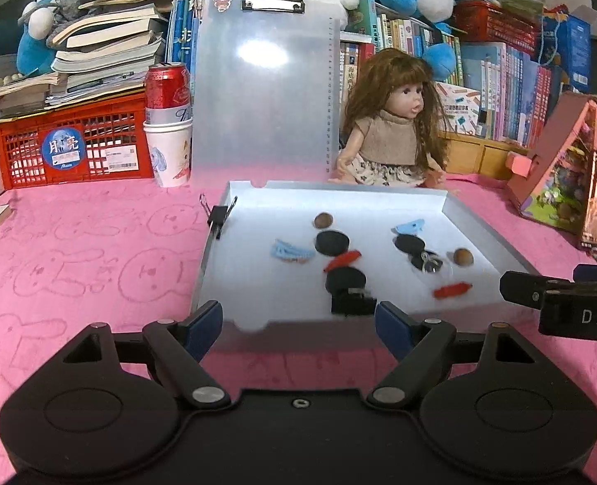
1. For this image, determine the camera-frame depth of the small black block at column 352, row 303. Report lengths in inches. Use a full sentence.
Along the camera's viewing axis, the small black block at column 352, row 303 is 8.8 in out.
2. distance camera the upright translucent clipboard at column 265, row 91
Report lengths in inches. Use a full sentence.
The range from the camera to the upright translucent clipboard at column 265, row 91 is 16.5 in.
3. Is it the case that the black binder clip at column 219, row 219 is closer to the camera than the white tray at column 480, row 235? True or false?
True.
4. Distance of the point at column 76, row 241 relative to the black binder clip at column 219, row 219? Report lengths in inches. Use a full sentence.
The straight-line distance between the black binder clip at column 219, row 219 and the point at column 76, row 241 is 7.1 in.
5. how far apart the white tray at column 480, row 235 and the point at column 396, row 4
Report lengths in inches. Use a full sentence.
The distance from the white tray at column 480, row 235 to the point at column 396, row 4 is 17.9 in.
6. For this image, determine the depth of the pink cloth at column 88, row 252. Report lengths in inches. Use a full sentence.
The photo places the pink cloth at column 88, row 252 at a depth of 10.7 in.
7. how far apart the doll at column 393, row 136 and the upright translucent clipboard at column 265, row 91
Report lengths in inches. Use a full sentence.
Between the doll at column 393, row 136 and the upright translucent clipboard at column 265, row 91, the distance is 8.2 in.
